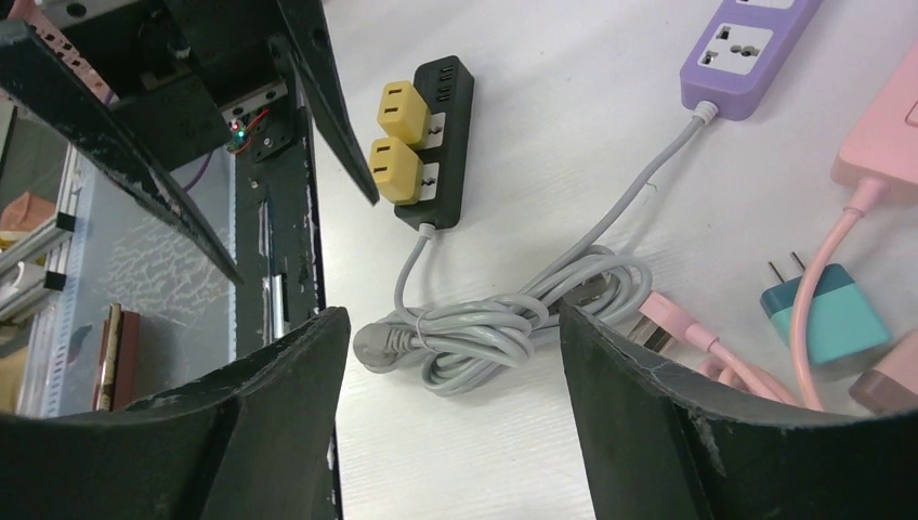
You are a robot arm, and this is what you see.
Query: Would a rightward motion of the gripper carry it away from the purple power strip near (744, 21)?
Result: Nope
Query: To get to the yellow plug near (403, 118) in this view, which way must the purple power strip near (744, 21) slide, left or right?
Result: Left
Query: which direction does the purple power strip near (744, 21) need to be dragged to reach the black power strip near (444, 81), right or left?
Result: Left
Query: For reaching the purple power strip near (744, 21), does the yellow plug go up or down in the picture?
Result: Up
